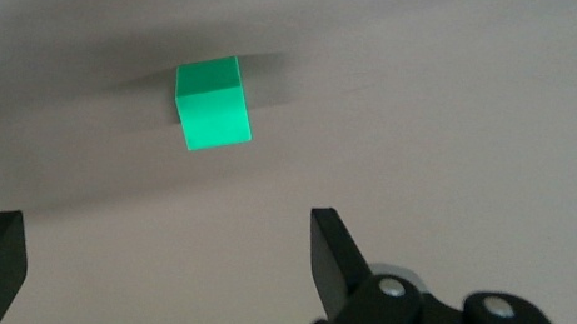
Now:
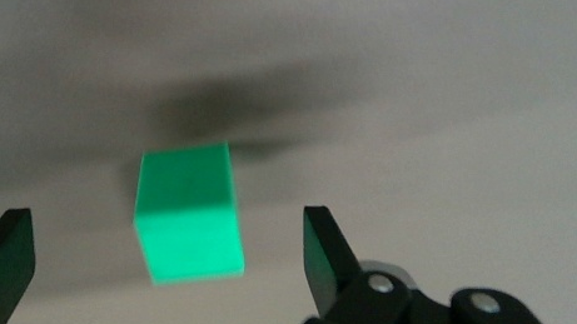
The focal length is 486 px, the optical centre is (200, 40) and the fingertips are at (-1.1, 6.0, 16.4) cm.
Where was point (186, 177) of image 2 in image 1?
[209, 74]
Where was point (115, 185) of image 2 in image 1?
[156, 91]
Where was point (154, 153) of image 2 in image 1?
[183, 64]
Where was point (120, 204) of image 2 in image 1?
[159, 105]
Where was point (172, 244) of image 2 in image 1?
[201, 119]
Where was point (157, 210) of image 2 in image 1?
[190, 93]
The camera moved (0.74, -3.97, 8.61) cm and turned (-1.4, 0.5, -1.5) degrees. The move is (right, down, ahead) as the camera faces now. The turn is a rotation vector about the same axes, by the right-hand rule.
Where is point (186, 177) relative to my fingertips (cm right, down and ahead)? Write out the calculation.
In image 1: (209, 74)
Lens distortion: small
With the camera's turn undone = (209, 74) rotated by (1.4, -0.5, 1.5) degrees = (204, 62)
Shift in y = 62 - 177 = -115 px
Pixels from centre = 62 - 40 = 22 px
Depth = (focal length · move down - pixels from centre · move ahead) / shift = (486 · (-3.97) - 22 · 8.61) / (-115) = (-1929.42 - 189.42) / (-115) = -2118.84 / (-115) = 18.4 cm
Right of the camera = (x - centre x) · depth / focal length = (186 - 200) · 18.4 / 486 = -0.5 cm
Down from the camera = (y - centre y) · depth / focal length = (177 - 40) · 18.4 / 486 = 5.2 cm
Offset = (right, down, depth) - fingertips = (-0.5, 5.2, 18.4) - (-1.1, 6.0, 16.4) = (0.6, -0.8, 2.0) cm
Between the fingers? no
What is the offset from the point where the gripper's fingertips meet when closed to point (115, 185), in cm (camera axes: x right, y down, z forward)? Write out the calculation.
In image 1: (156, 91)
Lens distortion: small
With the camera's turn undone = (156, 91) rotated by (1.4, -0.5, 1.5) degrees = (151, 78)
Shift in y = 78 - 185 = -107 px
Pixels from centre = 78 - 40 = 38 px
Depth = (focal length · move down - pixels from centre · move ahead) / shift = (486 · (-3.97) - 38 · 8.61) / (-107) = (-1929.42 - 327.18) / (-107) = -2256.6 / (-107) = 21.1 cm
Right of the camera = (x - centre x) · depth / focal length = (115 - 200) · 21.1 / 486 = -3.7 cm
Down from the camera = (y - centre y) · depth / focal length = (185 - 40) · 21.1 / 486 = 6.3 cm
Offset = (right, down, depth) - fingertips = (-3.7, 6.3, 21.1) - (-1.1, 6.0, 16.4) = (-2.6, 0.3, 4.7) cm
Between the fingers? no
